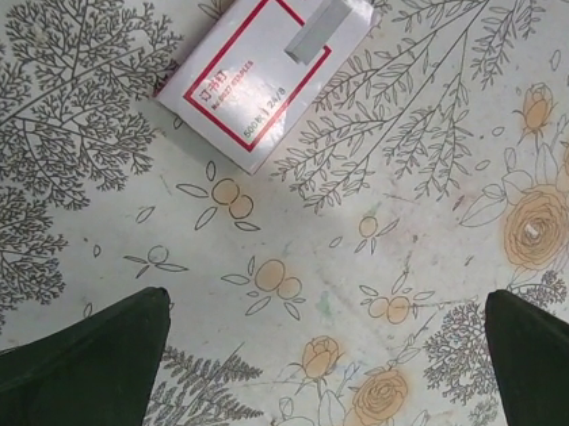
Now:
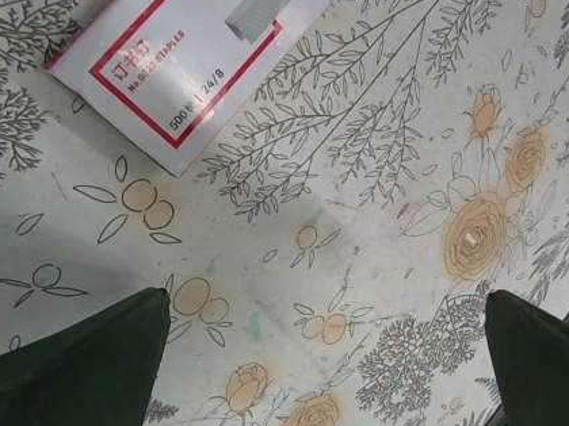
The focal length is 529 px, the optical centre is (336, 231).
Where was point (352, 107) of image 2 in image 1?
[403, 112]
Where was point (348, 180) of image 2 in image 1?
[403, 176]
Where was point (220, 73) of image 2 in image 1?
[282, 91]
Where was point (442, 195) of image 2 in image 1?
[497, 188]
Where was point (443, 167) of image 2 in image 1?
[496, 162]
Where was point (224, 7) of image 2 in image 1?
[283, 39]
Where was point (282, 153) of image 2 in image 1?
[341, 154]
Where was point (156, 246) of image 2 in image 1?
[240, 233]
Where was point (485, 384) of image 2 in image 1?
hidden
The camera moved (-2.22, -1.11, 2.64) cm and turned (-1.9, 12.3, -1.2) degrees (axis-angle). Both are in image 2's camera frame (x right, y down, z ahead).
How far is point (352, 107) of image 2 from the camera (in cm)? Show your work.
Match in image 1: (403, 112)
Lens distortion: small
Corrected for the turn = (403, 112) rotated by (1.9, -12.3, 1.2) degrees = (292, 94)
Shift in x = 292 - 352 = -60 px
Pixels from centre = 292 - 336 = -44 px
Depth = (focal length * move right - pixels from centre * move ahead) / shift = (529 * (-2.22) - (-44) * 2.64) / (-60) = (-1174.38 - (-116.16)) / (-60) = -1058.22 / (-60) = 17.6 cm
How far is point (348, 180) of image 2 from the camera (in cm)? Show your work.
Match in image 1: (403, 176)
Lens distortion: small
Corrected for the turn = (403, 176) rotated by (1.9, -12.3, 1.2) degrees = (290, 159)
Shift in x = 290 - 348 = -58 px
Pixels from centre = 290 - 336 = -46 px
Depth = (focal length * move right - pixels from centre * move ahead) / shift = (529 * (-2.22) - (-46) * 2.64) / (-58) = (-1174.38 - (-121.44)) / (-58) = -1052.94 / (-58) = 18.2 cm
